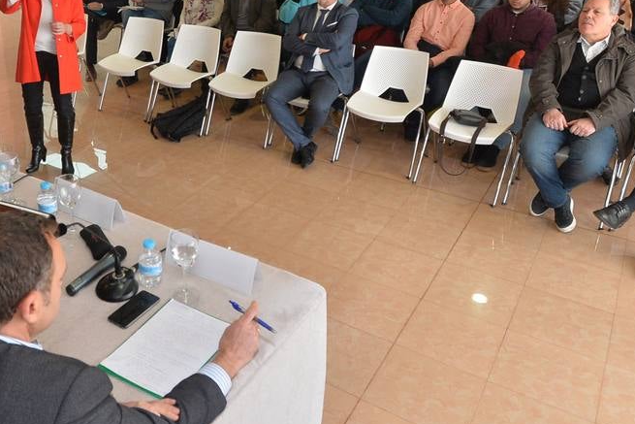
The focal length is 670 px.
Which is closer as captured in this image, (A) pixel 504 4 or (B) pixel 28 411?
(B) pixel 28 411

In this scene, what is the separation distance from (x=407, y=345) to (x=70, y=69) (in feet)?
9.64

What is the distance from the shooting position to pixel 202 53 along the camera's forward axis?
5.87 m

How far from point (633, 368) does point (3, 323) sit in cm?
300

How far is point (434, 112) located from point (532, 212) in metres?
1.21

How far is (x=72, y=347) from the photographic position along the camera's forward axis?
6.53 ft

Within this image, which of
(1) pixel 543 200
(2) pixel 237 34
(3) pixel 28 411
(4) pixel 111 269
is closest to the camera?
(3) pixel 28 411

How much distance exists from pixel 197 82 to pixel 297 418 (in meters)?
5.09

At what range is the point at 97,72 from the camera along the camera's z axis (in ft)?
23.9

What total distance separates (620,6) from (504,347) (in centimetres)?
306

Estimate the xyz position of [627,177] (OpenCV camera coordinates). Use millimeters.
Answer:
(2007, -262, 4848)

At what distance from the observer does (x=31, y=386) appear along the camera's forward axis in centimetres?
130

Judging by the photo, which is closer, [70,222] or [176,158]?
[70,222]

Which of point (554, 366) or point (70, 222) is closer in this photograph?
point (70, 222)

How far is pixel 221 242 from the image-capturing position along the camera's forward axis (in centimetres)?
416

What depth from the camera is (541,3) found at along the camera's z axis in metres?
5.79

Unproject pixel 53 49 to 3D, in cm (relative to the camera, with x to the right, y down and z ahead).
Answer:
(-190, -116, 450)

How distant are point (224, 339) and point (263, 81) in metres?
3.92

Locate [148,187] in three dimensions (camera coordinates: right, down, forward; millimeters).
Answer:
(-1231, -173, 4745)

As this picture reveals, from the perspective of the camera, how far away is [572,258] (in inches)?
171

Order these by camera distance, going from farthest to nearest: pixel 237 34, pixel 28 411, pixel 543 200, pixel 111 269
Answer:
pixel 237 34 → pixel 543 200 → pixel 111 269 → pixel 28 411

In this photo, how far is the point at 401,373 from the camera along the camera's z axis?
3298 mm

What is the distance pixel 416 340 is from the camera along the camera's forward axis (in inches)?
138
